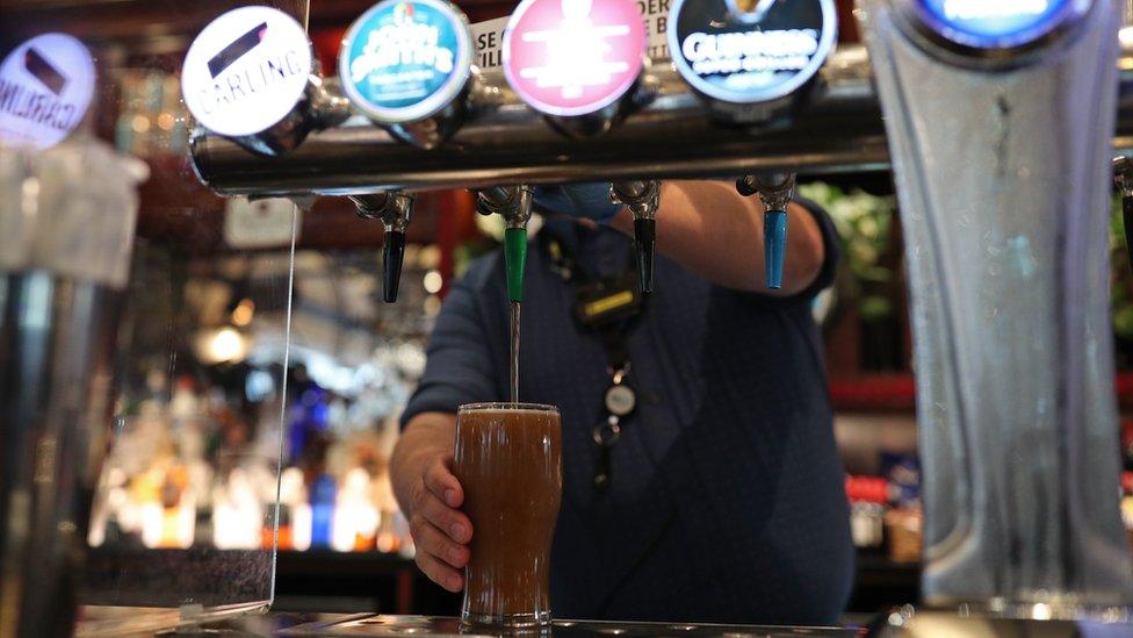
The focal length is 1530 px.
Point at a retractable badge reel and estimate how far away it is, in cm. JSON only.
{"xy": [613, 422], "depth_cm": 142.8}
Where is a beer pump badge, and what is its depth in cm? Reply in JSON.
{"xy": [246, 71], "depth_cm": 98.6}
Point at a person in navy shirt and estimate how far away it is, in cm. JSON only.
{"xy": [687, 432], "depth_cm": 143.1}
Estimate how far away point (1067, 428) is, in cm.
87.5
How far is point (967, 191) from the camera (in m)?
0.888
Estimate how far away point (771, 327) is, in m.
1.473
